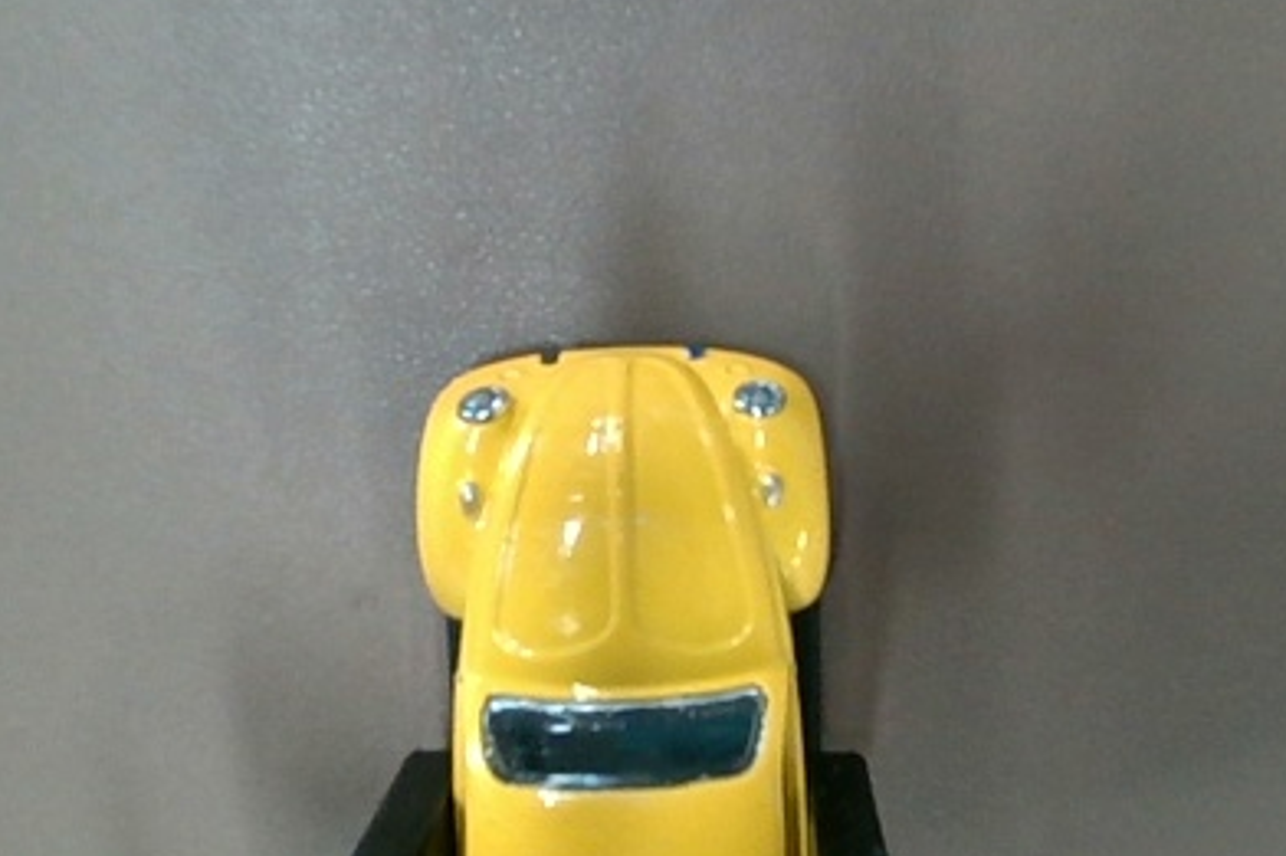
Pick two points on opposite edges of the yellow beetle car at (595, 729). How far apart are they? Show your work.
True size: about 3.7 cm
Edges: (454, 729), (802, 729)
Apparent size = 802 - 454 = 348 px
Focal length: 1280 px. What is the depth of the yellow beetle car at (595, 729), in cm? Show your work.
Distance from the camera = focal length * true size / apparent size = 1280 * 3.7 / 348 = 13.6 cm
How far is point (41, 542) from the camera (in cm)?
16.0
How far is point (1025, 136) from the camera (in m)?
0.154
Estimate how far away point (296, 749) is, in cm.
16.3
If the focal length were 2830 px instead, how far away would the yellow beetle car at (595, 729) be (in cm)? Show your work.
Distance from the camera = focal length * true size / apparent size = 2830 * 3.7 / 348 = 30.1 cm
